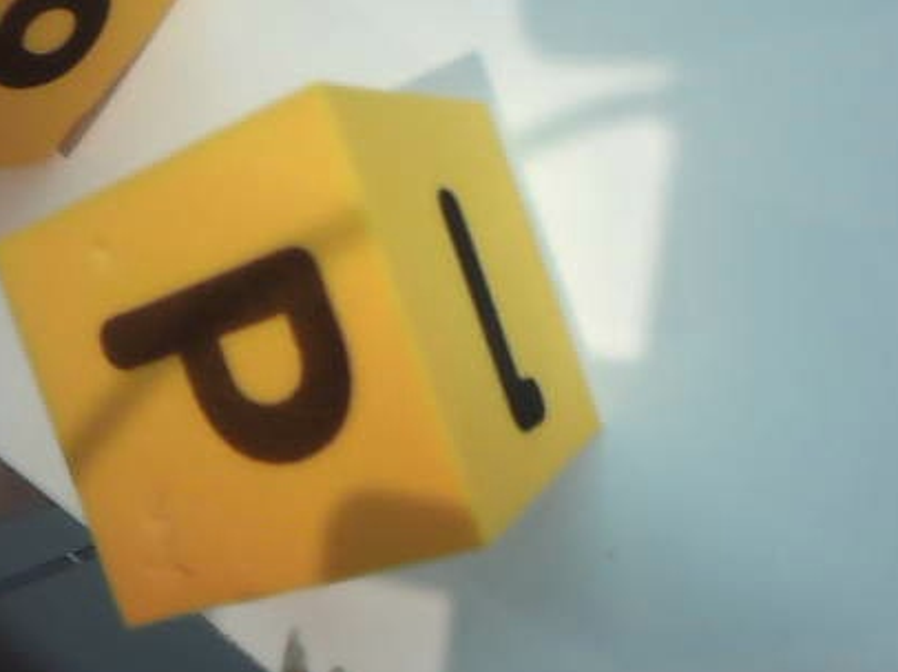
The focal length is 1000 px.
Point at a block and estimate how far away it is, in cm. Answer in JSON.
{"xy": [295, 337], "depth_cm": 10.7}
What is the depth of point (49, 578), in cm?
52.8
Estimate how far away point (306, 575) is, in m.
0.111
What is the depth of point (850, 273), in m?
0.130
